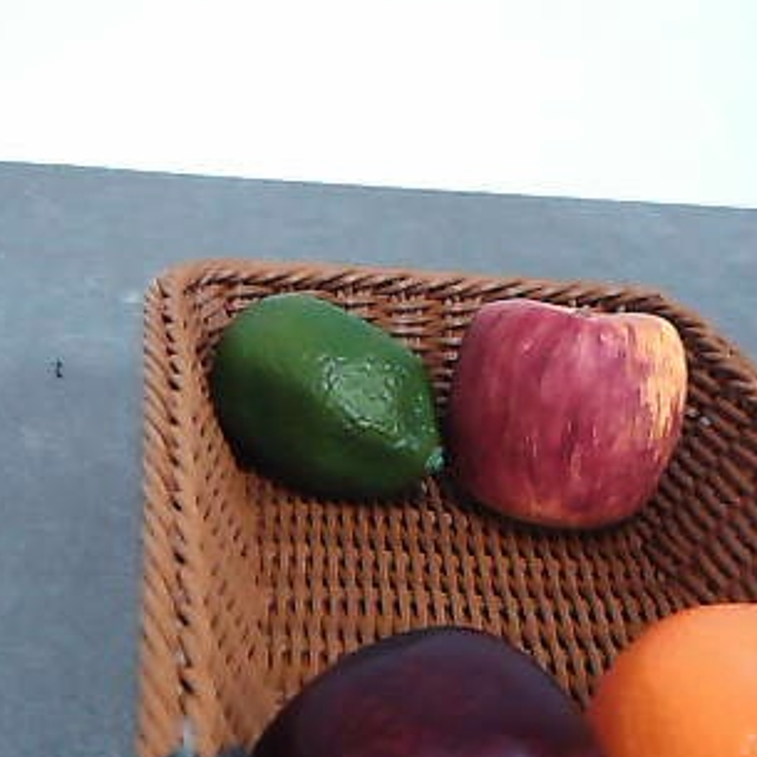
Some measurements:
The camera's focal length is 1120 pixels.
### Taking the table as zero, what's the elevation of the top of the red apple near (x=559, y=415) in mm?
83

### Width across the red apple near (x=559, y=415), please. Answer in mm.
67

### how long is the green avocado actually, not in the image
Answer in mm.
79

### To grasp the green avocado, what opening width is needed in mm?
56

